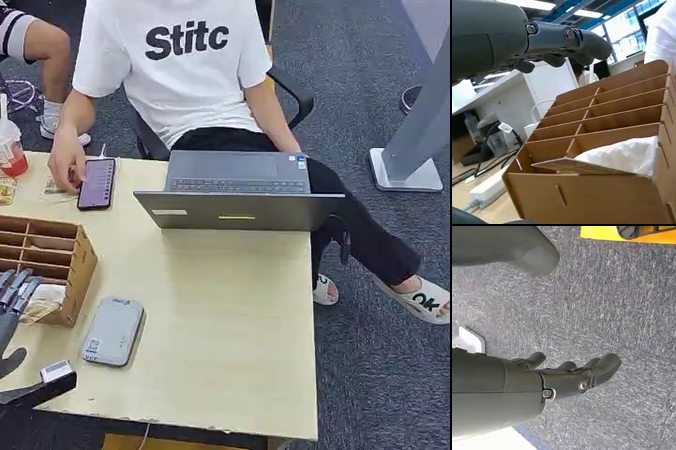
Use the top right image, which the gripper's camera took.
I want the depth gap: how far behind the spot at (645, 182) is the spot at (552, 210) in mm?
The depth of the spot at (552, 210) minus the depth of the spot at (645, 182) comes out to 71 mm.
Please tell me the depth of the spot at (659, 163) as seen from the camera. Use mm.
The camera is separated from the spot at (659, 163) by 141 mm.
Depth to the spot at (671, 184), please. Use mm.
Looking through the camera, the spot at (671, 184) is about 151 mm away.
